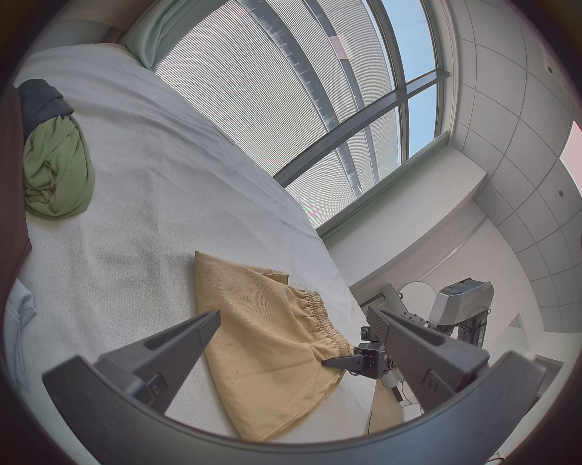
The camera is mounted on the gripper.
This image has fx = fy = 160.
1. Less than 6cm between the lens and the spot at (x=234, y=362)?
No
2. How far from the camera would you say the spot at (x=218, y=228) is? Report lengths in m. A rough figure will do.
0.30m.
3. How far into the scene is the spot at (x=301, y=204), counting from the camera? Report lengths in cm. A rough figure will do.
Its depth is about 175cm.
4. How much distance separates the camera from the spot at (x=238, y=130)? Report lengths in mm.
I'd estimate 996mm.
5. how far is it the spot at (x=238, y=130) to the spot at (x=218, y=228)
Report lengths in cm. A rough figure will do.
104cm or so.
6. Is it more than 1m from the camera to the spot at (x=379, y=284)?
Yes
